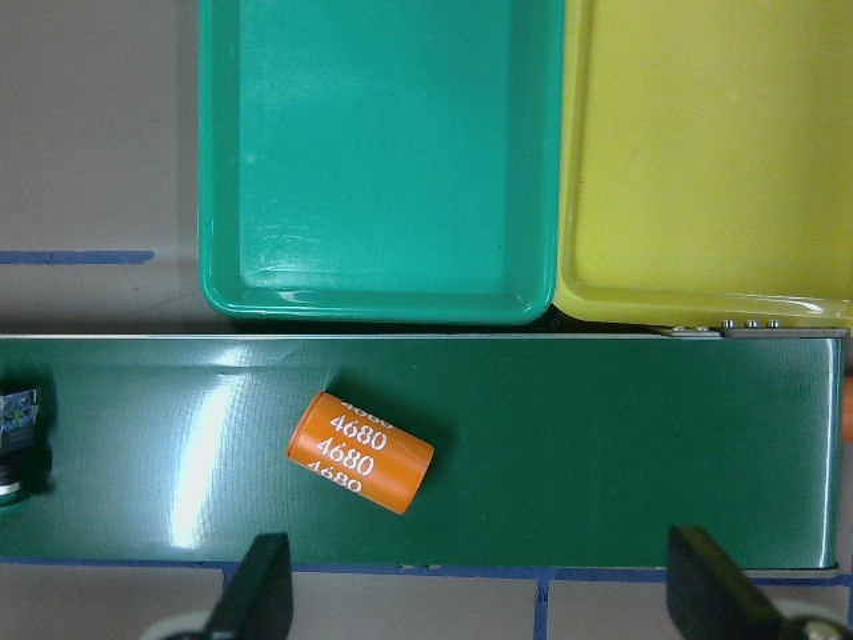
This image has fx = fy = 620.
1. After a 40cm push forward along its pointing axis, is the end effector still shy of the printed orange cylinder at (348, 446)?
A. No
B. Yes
A.
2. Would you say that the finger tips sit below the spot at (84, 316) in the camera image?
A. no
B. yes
B.
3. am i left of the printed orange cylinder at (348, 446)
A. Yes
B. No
B.
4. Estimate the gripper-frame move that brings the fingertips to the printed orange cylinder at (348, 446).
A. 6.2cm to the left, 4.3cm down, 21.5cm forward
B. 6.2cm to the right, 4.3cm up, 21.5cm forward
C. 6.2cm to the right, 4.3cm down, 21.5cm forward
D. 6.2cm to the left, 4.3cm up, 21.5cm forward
A.
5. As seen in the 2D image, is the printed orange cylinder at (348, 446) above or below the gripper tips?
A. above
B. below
A.
